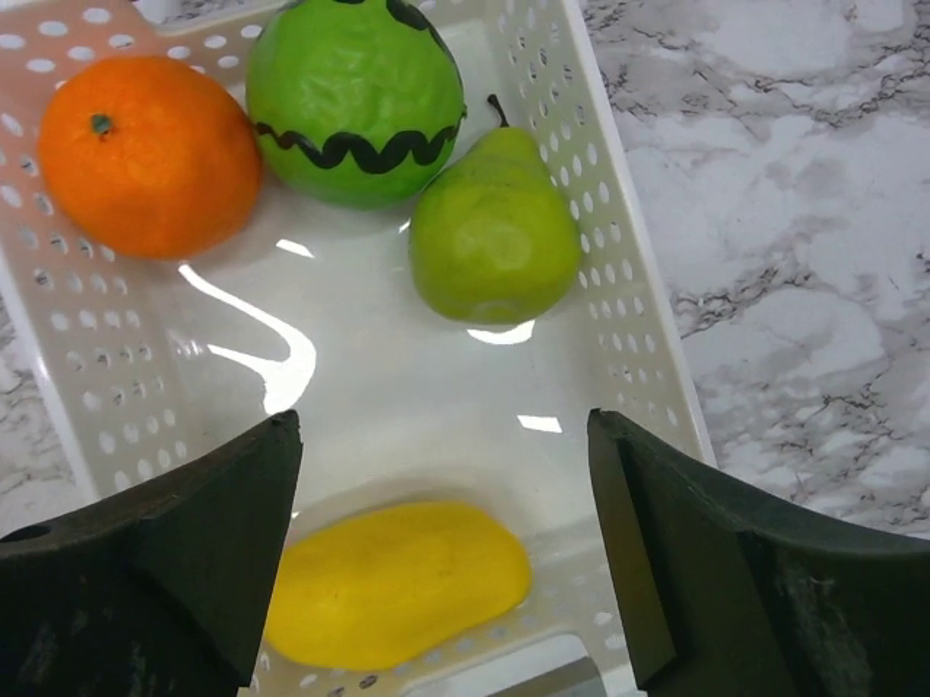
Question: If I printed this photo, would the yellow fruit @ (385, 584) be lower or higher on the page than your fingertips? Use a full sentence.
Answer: In the photo, the yellow fruit @ (385, 584) appears lower than the fingertips.

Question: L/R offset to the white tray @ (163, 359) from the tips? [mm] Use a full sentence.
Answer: With respect to the gripper tips, the lateral displacement of the white tray @ (163, 359) is 131 mm left.

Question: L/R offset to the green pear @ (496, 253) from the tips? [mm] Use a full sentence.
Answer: With respect to the gripper tips, the lateral displacement of the green pear @ (496, 253) is 16 mm right.

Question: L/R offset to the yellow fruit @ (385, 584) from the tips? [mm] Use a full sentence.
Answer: With respect to the gripper tips, the lateral displacement of the yellow fruit @ (385, 584) is 28 mm left.

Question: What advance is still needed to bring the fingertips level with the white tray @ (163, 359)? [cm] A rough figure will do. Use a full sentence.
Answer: Moving straight along its axis, the tool tip reaches the level of the white tray @ (163, 359) after 8 cm.

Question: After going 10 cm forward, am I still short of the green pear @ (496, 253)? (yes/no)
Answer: no

